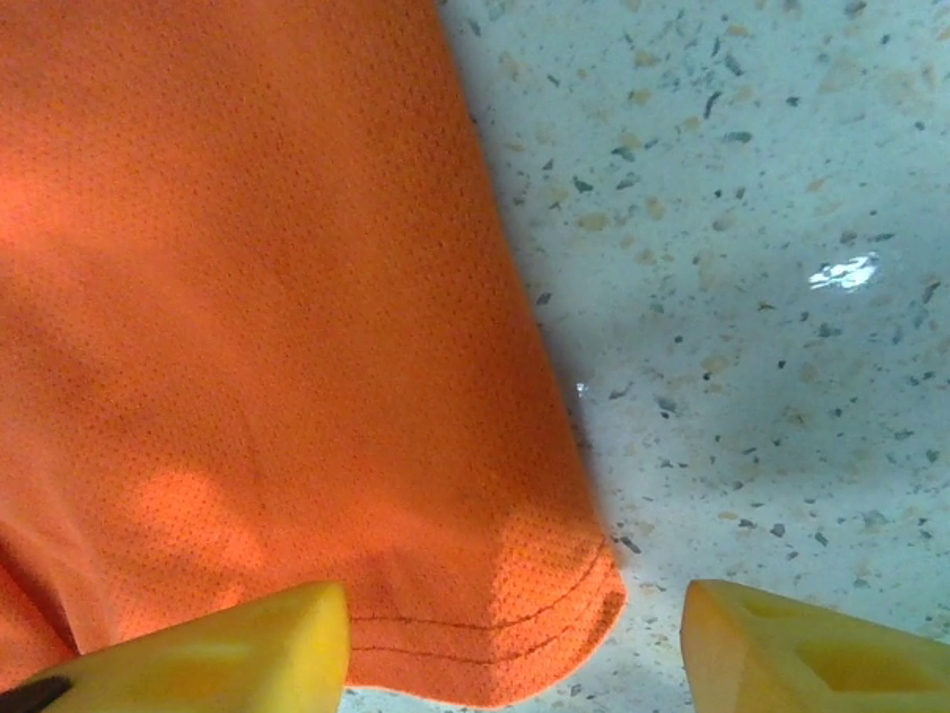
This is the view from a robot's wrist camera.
Query: Need to align with the orange t-shirt seen at <277, 381>: what's my horizontal and vertical correction (m)?
Result: left 0.042 metres; up 0.024 metres
Query: Approach-axis distance from fingertips to the orange t-shirt seen at <277, 381>, please. [m]
Result: ~0.031 metres
